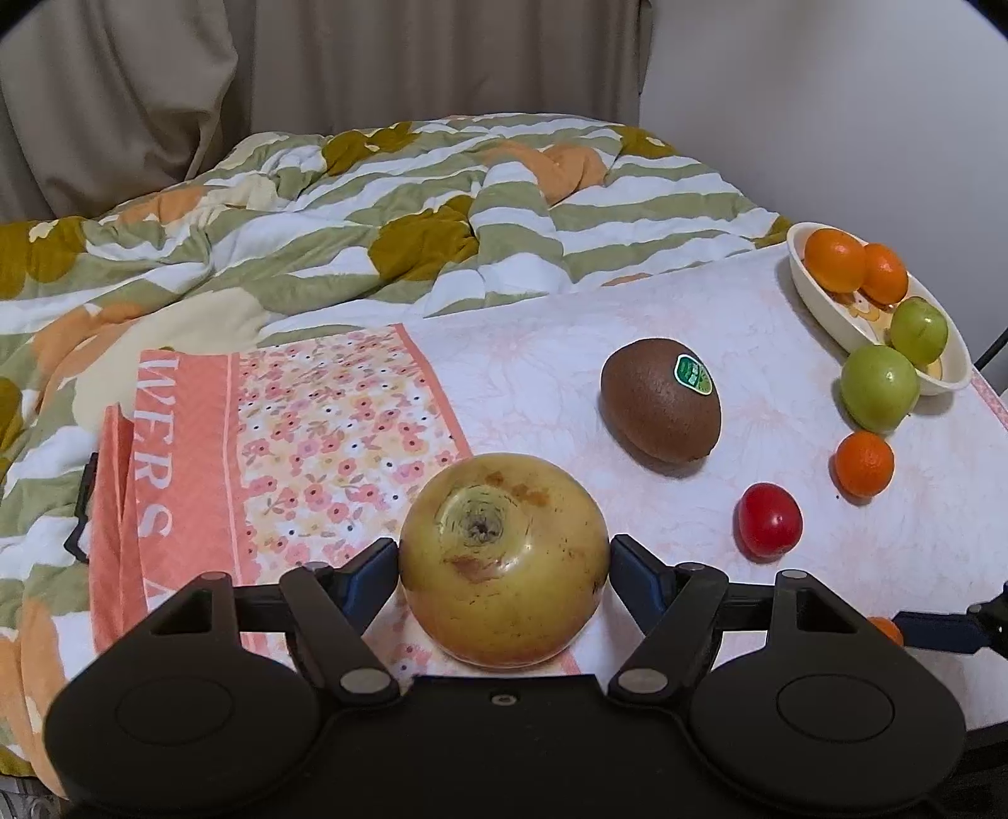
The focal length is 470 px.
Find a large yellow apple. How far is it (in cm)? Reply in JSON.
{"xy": [502, 541], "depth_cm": 12.5}
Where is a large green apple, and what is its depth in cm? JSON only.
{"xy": [880, 388], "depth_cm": 20.6}
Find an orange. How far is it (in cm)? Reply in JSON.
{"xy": [835, 257], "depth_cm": 28.3}
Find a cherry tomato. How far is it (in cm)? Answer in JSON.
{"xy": [768, 513], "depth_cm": 17.6}
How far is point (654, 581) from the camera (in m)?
0.111
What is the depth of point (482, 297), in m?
0.505
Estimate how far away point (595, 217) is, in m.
0.716
